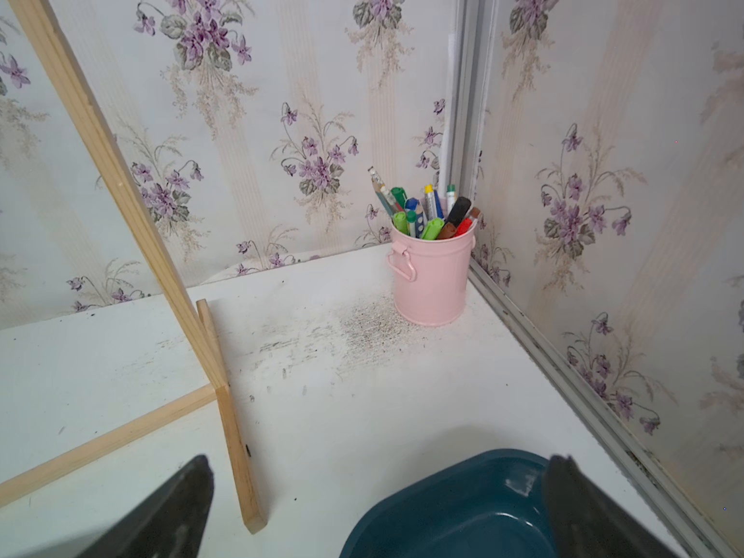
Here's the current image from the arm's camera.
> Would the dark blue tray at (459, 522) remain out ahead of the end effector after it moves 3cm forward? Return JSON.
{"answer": true}
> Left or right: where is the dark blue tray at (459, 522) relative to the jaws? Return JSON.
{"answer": "right"}
